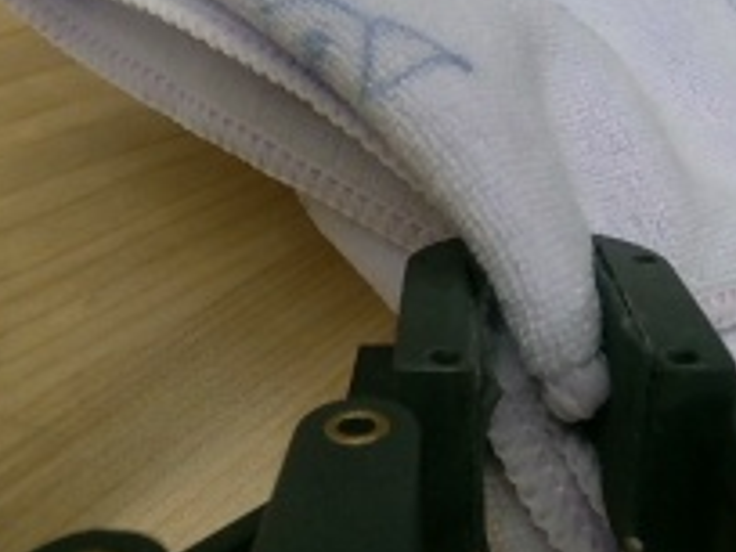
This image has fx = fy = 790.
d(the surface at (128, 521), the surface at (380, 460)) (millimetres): 80
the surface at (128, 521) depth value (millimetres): 133
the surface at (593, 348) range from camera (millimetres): 88
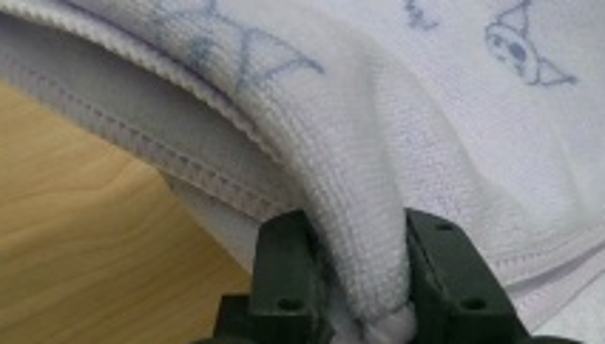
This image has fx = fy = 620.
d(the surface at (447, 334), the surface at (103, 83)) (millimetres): 74
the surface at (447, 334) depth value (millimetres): 76
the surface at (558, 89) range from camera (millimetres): 177
